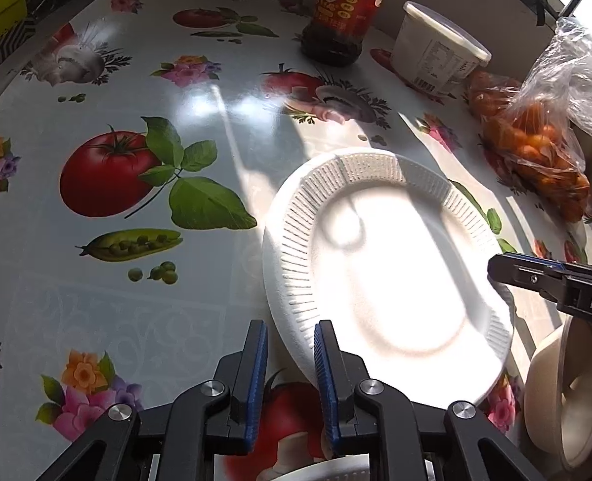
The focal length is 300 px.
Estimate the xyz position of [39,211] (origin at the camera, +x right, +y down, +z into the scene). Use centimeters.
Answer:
(-15.1, -1.9, 13.2)

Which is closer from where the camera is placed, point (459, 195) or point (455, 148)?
point (459, 195)

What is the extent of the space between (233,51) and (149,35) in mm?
96

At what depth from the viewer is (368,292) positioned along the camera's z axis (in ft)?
0.519

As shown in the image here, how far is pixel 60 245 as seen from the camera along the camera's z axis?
12.8cm

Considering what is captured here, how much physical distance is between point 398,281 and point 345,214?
0.163 feet

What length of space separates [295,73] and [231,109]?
8.9 centimetres

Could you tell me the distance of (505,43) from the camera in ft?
1.218

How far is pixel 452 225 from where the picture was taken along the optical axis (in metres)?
0.198

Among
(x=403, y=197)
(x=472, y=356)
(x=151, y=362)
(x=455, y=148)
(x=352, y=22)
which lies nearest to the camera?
(x=151, y=362)

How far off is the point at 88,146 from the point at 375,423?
0.214m

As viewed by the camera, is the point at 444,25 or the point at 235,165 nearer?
the point at 235,165

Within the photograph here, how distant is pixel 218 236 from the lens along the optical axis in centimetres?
15.6

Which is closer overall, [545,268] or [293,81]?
[545,268]

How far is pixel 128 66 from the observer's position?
20.5cm

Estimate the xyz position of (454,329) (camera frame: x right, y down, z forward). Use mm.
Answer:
(97, 53, 161)

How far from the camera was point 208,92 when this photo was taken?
20.8 cm

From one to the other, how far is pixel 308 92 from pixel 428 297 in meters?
0.188

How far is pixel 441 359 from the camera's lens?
0.487 ft

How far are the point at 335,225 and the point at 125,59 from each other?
24.0 cm

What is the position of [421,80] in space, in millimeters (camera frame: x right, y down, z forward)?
(146, -187, 296)

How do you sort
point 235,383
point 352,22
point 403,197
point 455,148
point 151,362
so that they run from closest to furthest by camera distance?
point 235,383, point 151,362, point 403,197, point 352,22, point 455,148

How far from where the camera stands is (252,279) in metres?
0.151
